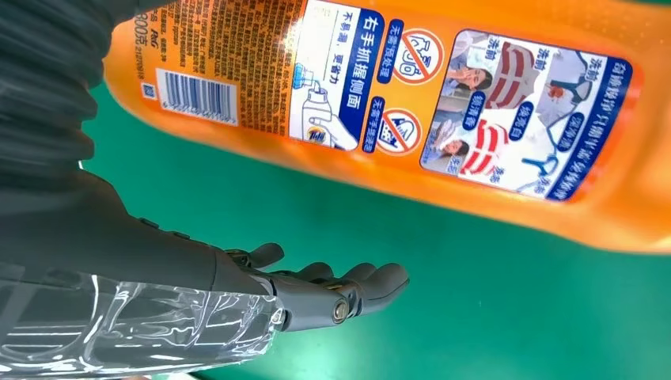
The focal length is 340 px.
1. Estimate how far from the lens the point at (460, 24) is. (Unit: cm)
10.7 centimeters
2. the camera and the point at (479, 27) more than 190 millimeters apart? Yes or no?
no
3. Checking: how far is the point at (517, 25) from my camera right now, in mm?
105 millimeters
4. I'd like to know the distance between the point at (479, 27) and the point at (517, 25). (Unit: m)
0.011 meters
